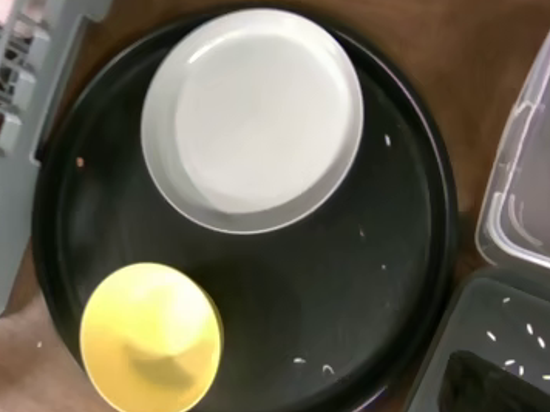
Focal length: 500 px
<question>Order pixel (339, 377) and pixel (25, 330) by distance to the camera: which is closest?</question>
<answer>pixel (339, 377)</answer>
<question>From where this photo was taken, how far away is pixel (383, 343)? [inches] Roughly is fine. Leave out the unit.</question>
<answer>15</answer>
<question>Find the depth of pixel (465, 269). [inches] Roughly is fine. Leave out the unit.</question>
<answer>15</answer>
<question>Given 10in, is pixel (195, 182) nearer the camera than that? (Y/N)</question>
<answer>N</answer>
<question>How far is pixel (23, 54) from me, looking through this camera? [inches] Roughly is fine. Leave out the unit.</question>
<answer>16</answer>
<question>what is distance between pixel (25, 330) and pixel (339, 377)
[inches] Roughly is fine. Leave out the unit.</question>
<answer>12</answer>
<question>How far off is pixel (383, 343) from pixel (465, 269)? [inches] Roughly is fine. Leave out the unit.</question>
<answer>3</answer>
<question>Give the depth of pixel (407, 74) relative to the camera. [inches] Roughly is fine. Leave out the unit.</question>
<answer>16</answer>
